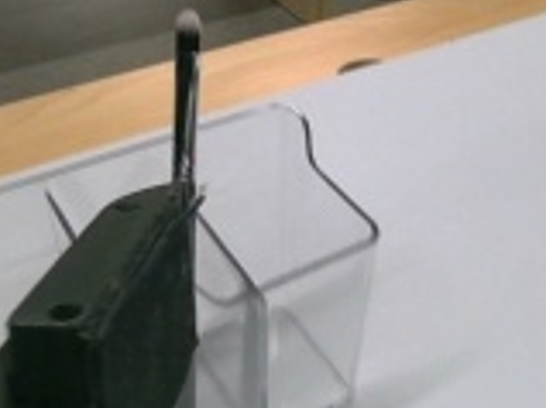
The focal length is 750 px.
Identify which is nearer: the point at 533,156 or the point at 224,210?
the point at 224,210

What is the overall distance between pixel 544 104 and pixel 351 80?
11.9 centimetres

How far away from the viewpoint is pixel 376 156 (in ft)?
1.317

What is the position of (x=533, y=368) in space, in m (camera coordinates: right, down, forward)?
(0.106, 0.067, 0.296)

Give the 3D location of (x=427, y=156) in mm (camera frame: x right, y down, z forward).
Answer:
(85, -26, 402)

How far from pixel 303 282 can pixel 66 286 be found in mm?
146

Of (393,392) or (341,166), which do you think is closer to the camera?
(393,392)

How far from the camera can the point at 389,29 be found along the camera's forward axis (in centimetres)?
55.7

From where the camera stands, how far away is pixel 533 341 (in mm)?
306

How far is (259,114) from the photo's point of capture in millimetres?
252

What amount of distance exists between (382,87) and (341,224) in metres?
0.227

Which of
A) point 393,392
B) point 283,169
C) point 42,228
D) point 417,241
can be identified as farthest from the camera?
point 417,241

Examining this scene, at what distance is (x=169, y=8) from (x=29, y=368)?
188.4 cm

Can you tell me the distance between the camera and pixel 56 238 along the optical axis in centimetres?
23.5

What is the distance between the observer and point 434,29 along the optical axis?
21.99 inches

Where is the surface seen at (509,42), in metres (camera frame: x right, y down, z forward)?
(0.165, -0.112, 0.503)

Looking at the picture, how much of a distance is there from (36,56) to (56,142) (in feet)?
4.385

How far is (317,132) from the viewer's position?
417 millimetres

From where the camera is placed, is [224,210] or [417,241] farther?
[417,241]

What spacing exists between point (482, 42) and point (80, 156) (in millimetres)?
276

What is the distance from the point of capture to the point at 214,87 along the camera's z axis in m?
0.487

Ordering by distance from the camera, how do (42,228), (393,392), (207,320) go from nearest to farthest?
(207,320)
(42,228)
(393,392)

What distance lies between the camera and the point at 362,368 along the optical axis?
296 millimetres
